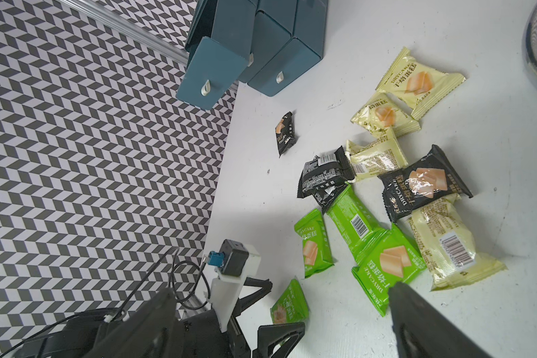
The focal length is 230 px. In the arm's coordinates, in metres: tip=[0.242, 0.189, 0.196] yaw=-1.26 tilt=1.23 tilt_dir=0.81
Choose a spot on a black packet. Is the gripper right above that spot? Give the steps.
Black packet: pixel (414, 185)
Spot straight below the gripper: (454, 299)
Offset right in the picture ~ 0.006 m (measured parallel to the ground, though from here the point appears left of the landing spot)
Offset up in the picture ~ 0.091 m
Picture right, in the arm's axes = (cos(yaw), sin(yaw)) = (cos(-1.26), sin(-1.26)) = (0.306, -0.952)
Picture up, in the arm's axes = (-sin(yaw), cos(yaw)) = (0.952, 0.306)
Move = offset right * picture right + offset up * picture up = 0.006 * (0.306, -0.952) + 0.091 * (0.952, 0.306) = (0.088, 0.022) m
New position = tip + move = (0.242, 0.189) + (0.088, 0.022) = (0.330, 0.211) m
Distance to move = sqrt(0.088**2 + 0.022**2) = 0.091 m
Lined up (within 0.02 m)? 0.091 >= 0.02, so no
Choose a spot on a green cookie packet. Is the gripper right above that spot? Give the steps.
Green cookie packet: pixel (288, 310)
Spot straight below the gripper: (454, 299)
Offset right in the picture ~ -0.216 m
Offset up in the picture ~ -0.014 m
Picture right, in the arm's axes = (cos(yaw), sin(yaw)) = (cos(-1.26), sin(-1.26)) = (0.306, -0.952)
Picture up, in the arm's axes = (-sin(yaw), cos(yaw)) = (0.952, 0.306)
Move = offset right * picture right + offset up * picture up = -0.216 * (0.306, -0.952) + (-0.014) * (0.952, 0.306) = (-0.079, 0.201) m
New position = tip + move = (0.242, 0.189) + (-0.079, 0.201) = (0.163, 0.390) m
Distance to move = sqrt((-0.079)**2 + 0.201**2) = 0.216 m
Lined up (within 0.02 m)? 0.216 >= 0.02, so no
